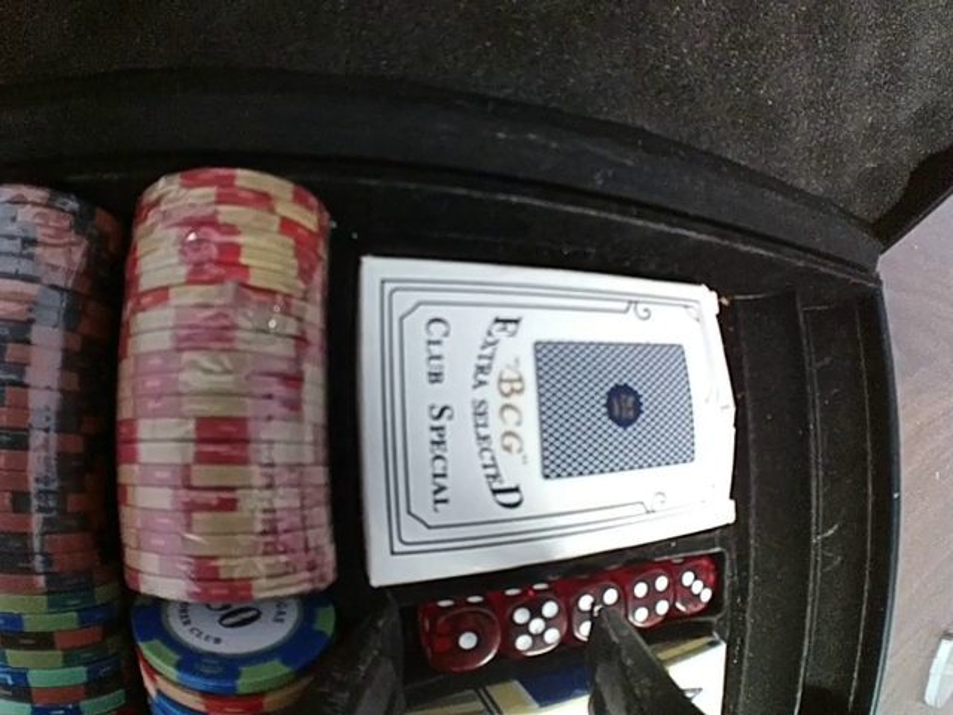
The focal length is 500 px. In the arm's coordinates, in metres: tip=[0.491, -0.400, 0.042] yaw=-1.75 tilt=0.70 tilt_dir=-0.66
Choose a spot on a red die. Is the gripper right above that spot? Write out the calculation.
Red die: pixel (457, 629)
Spot straight below the gripper: (481, 621)
Offset right in the image ≈ -0.005 m
Offset up in the image ≈ -0.002 m
Image right, in the arm's axes = (cos(yaw), sin(yaw)) = (cos(-1.75), sin(-1.75)) = (-0.178, -0.984)
Image up, in the arm's axes = (-sin(yaw), cos(yaw)) = (0.984, -0.178)
Move = offset right × image right + offset up × image up = -0.005 × (-0.178, -0.984) + (-0.002) × (0.984, -0.178) = (-0.001, 0.005) m
Goal = tip + move = (0.491, -0.400) + (-0.001, 0.005) = (0.490, -0.395) m
Distance to move = √((-0.001)² + 0.005²) = 0.005 m
Lined up (within 0.02 m)? 0.005 < 0.02, so yes
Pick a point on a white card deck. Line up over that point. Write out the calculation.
White card deck: pixel (547, 410)
Spot straight below the gripper: (481, 621)
Offset right in the image ≈ 0.010 m
Offset up in the image ≈ 0.046 m
Image right, in the arm's axes = (cos(yaw), sin(yaw)) = (cos(-1.75), sin(-1.75)) = (-0.178, -0.984)
Image up, in the arm's axes = (-sin(yaw), cos(yaw)) = (0.984, -0.178)
Move = offset right × image right + offset up × image up = 0.010 × (-0.178, -0.984) + 0.046 × (0.984, -0.178) = (0.043, -0.018) m
Goal = tip + move = (0.491, -0.400) + (0.043, -0.018) = (0.534, -0.418) m
Distance to move = √(0.043² + (-0.018)²) = 0.047 m
Lined up to begin with (within 0.02 m)? 0.047 ≥ 0.02, so no
